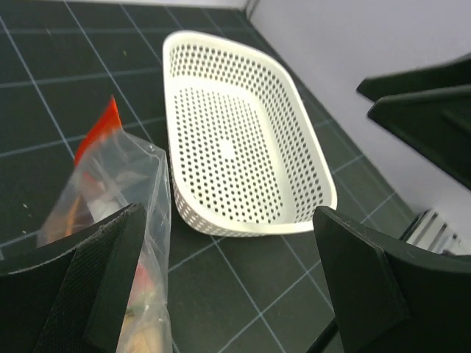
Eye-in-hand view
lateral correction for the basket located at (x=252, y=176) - Right.
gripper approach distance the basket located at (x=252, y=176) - 22.4 cm.
